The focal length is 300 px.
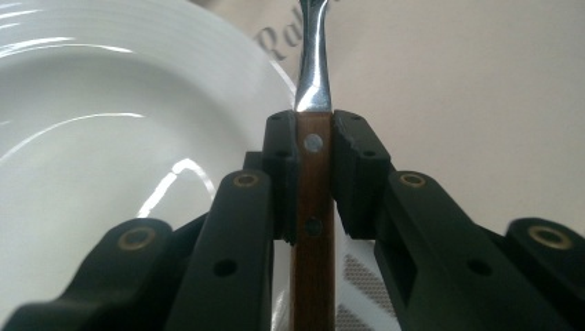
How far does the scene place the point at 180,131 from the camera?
149 millimetres

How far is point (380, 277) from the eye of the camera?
15.8 cm

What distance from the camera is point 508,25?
0.19 metres

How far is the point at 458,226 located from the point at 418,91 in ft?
0.44

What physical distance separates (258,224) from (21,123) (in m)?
0.14

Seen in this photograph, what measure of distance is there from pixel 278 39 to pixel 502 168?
152 mm

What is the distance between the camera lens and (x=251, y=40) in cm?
13.3

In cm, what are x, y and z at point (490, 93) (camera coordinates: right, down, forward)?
(12.2, -4.5, 18.3)

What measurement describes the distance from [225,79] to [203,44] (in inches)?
0.72

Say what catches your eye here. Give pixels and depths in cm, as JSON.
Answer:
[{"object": "fork", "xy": [312, 200], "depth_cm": 9.9}]

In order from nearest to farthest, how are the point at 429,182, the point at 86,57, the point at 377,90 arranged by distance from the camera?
the point at 429,182 < the point at 86,57 < the point at 377,90

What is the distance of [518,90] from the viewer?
0.19m

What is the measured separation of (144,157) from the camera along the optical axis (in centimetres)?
14.7

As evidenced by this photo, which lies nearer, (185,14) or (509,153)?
(185,14)

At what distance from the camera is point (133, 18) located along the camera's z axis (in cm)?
13.0

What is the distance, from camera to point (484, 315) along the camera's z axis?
45 millimetres

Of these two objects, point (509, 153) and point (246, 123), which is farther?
point (509, 153)

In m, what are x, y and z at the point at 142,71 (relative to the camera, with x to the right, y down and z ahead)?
(-0.069, -0.044, 0.137)
